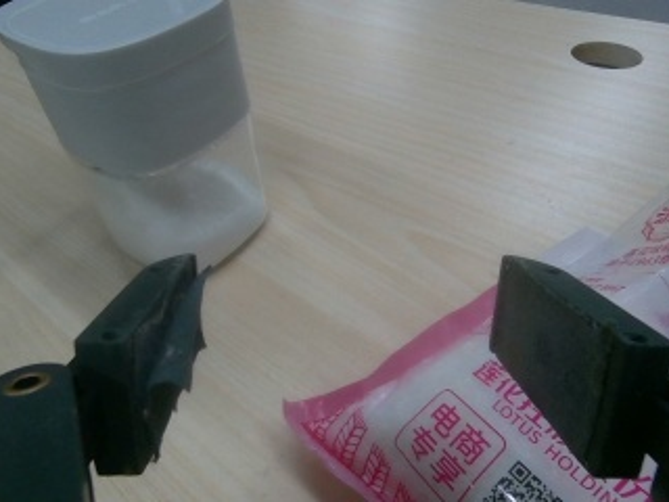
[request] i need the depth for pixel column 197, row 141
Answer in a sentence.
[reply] The depth is 174 mm.
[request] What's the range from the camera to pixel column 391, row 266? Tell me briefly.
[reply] 223 mm from the camera.
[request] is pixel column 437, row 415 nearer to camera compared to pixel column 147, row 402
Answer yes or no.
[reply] No.
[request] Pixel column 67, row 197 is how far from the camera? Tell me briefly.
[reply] Estimated at 268 mm.
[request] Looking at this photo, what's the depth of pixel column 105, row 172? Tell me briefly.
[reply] Around 173 mm.
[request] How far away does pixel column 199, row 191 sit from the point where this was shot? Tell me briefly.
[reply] Maybe 195 mm.
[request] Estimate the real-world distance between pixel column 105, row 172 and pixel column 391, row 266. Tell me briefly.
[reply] Around 134 mm.
